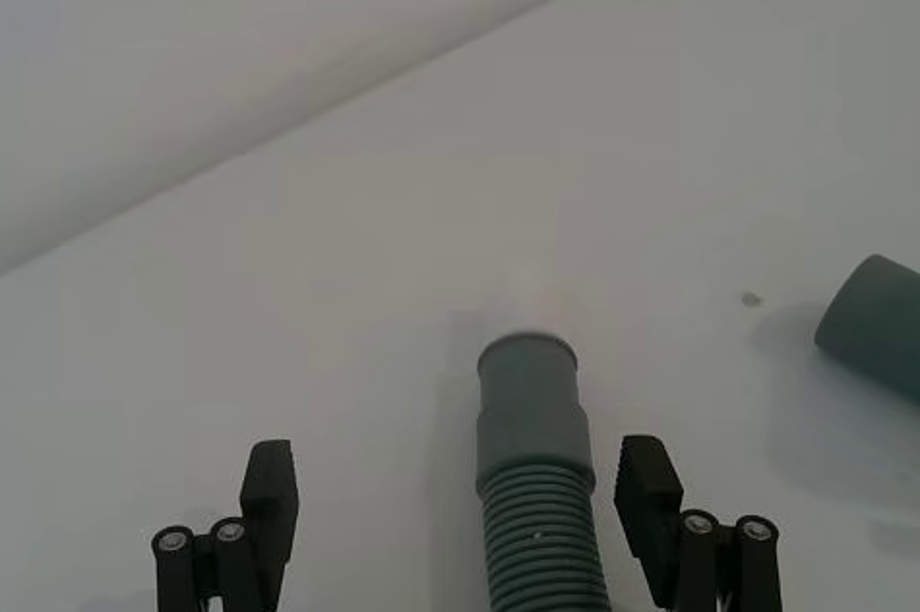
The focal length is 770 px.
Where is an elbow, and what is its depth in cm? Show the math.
Pixel: (539, 489)
Opposite edges: (476, 494), (593, 479)
Apparent size = sqrt((593 - 476)^2 + (494 - 479)^2) = 118 px
True size: about 2.6 cm
Depth = focal length * true size / apparent size = 770 * 2.6 / 118 = 17.0 cm
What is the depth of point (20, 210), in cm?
24.9
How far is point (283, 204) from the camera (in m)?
0.25
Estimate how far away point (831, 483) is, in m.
0.19
